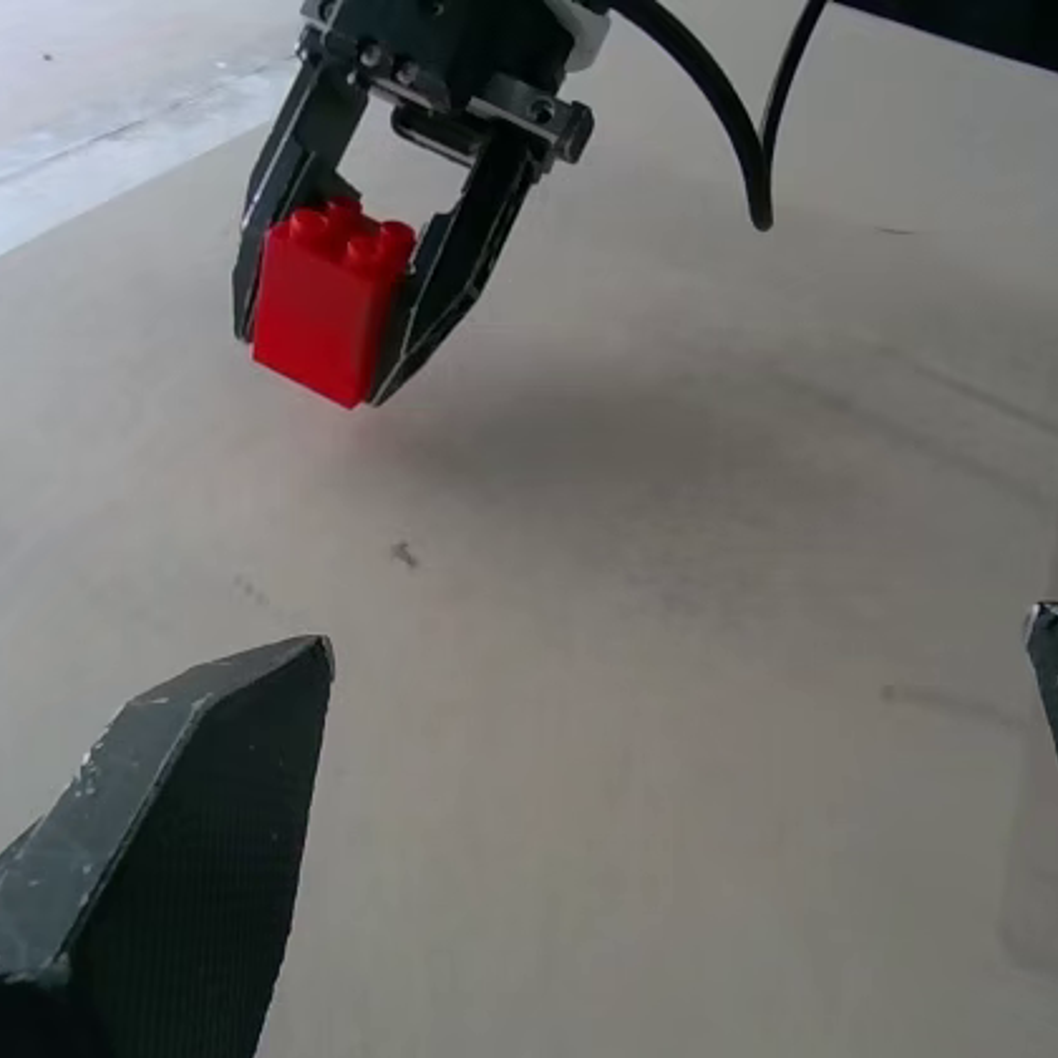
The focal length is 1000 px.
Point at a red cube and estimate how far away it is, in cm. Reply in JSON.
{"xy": [336, 301], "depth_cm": 25.7}
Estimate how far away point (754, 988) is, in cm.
18.4
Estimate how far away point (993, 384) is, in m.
0.34
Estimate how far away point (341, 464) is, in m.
0.27
